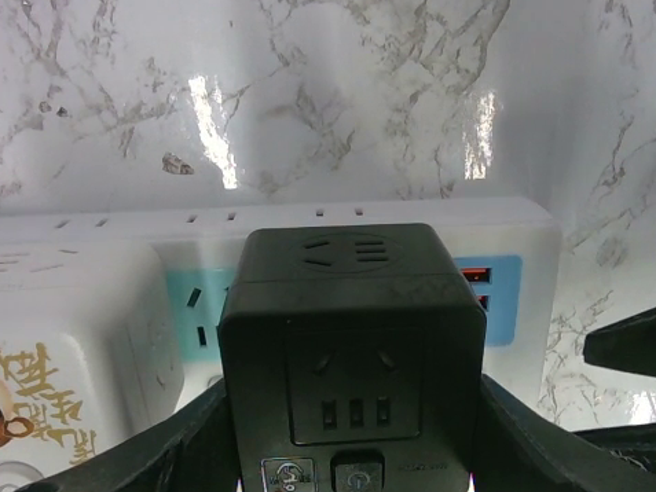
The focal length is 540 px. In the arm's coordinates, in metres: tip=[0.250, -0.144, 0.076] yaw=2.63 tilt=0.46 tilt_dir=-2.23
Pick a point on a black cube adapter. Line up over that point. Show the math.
Black cube adapter: pixel (352, 327)
Where the gripper would land: (356, 386)
Gap right in the image ≈ -0.002 m
Gap up in the image ≈ 0.029 m
Image right, in the arm's axes = (cos(yaw), sin(yaw)) = (cos(2.63), sin(2.63)) = (-0.872, 0.490)
Image up, in the arm's axes = (-sin(yaw), cos(yaw)) = (-0.490, -0.872)
Move = gap right × image right + gap up × image up = -0.002 × (-0.872, 0.490) + 0.029 × (-0.490, -0.872) = (-0.012, -0.026) m
New position = tip + move = (0.250, -0.144) + (-0.012, -0.026) = (0.238, -0.170) m
Distance to move = √((-0.012)² + (-0.026)²) = 0.029 m
Lined up already (within 0.02 m)? 0.029 ≥ 0.02, so no
